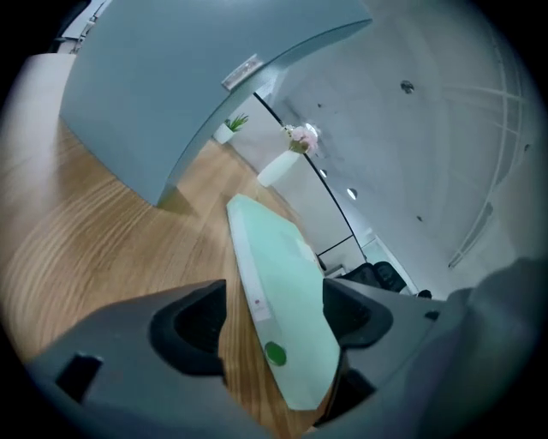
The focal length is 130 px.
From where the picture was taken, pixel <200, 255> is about 14 cm away.
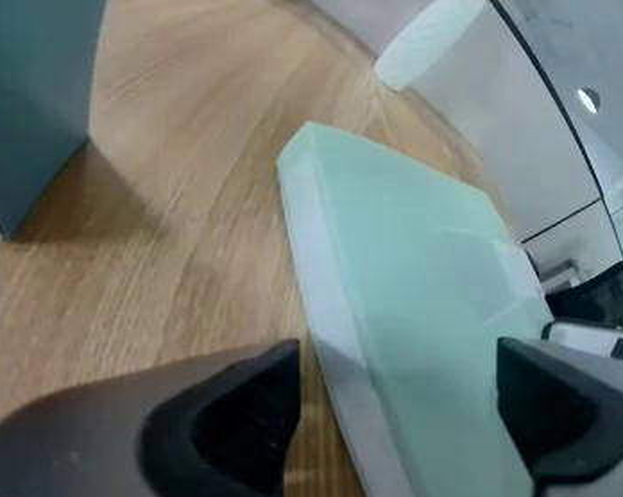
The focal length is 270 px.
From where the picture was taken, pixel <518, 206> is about 69 cm away.
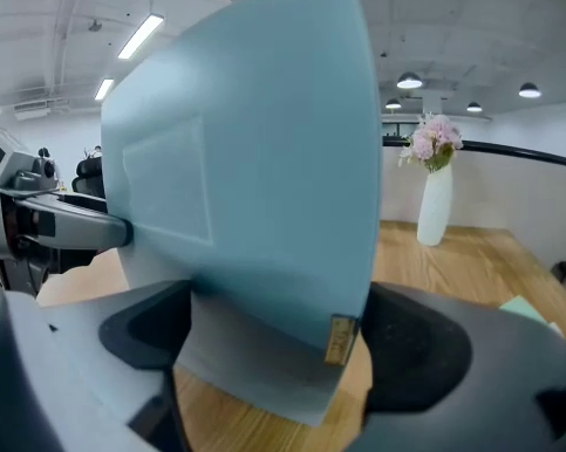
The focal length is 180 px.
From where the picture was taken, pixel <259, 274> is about 8 cm away.
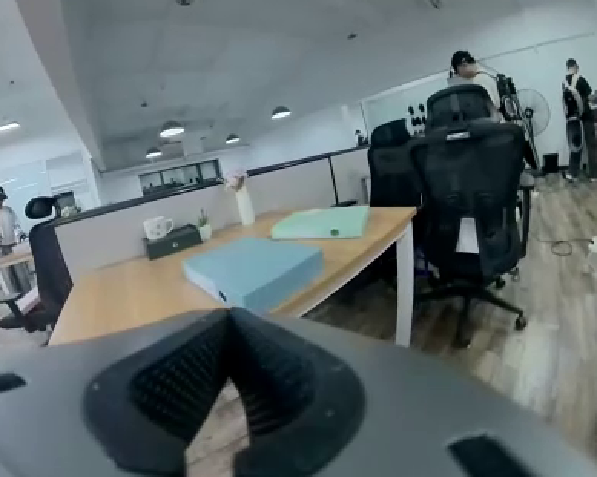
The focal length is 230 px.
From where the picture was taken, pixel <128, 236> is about 85 cm away.
